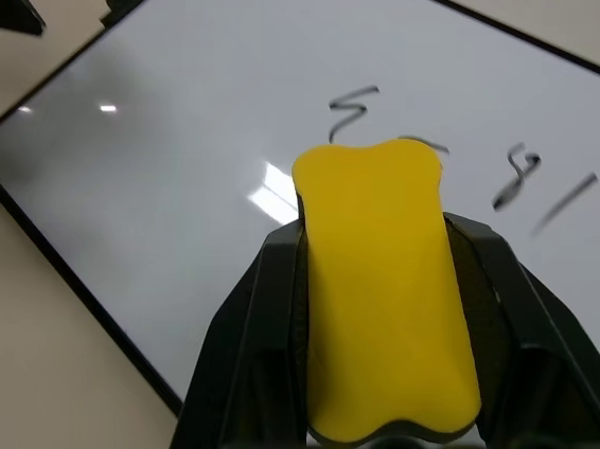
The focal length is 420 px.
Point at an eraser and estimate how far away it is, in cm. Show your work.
Pixel: (381, 279)
Opposite edges: (377, 144), (395, 421)
Span in the image = √((395 − 377)² + (421 − 144)²) = 278 px
Actual span ≈ 6.0 cm
Distance = focal length × actual span / span in the image = 420 × 6.0 / 278 = 9.1 cm
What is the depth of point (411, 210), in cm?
9.3
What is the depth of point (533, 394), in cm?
6.4
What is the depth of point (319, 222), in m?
0.091
